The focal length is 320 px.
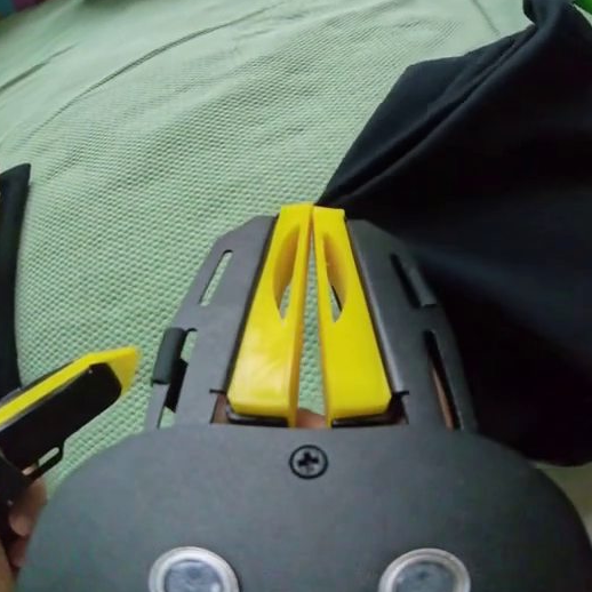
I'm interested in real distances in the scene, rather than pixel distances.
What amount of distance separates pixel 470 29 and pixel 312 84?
1.126ft

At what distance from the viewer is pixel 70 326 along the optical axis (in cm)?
29.1

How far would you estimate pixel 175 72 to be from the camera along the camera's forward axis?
391 mm

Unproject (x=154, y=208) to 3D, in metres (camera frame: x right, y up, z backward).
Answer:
(-0.154, 0.088, -0.320)

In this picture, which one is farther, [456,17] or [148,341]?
[456,17]

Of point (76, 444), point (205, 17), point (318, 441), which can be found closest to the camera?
point (318, 441)

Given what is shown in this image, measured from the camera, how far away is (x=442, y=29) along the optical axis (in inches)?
14.88

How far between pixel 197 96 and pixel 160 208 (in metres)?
0.179

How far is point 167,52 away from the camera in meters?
0.417

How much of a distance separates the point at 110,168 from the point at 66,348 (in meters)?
0.217

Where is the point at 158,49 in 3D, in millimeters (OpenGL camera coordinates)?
(-258, 416, -425)

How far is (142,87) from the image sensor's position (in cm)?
38.8

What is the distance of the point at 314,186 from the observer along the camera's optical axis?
0.999 feet

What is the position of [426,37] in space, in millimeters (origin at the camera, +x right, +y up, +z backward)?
(210, 402, -370)

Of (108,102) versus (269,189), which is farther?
(108,102)

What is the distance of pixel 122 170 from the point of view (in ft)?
1.103

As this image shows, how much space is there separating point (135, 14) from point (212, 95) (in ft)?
1.664

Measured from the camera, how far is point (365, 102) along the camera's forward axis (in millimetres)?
333

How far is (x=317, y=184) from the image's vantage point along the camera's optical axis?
1.002 ft

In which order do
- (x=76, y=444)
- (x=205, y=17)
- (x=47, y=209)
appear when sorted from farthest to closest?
(x=205, y=17) > (x=47, y=209) > (x=76, y=444)

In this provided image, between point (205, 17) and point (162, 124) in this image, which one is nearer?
point (162, 124)

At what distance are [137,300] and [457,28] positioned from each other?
63.8 centimetres

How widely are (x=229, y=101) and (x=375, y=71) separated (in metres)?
0.204
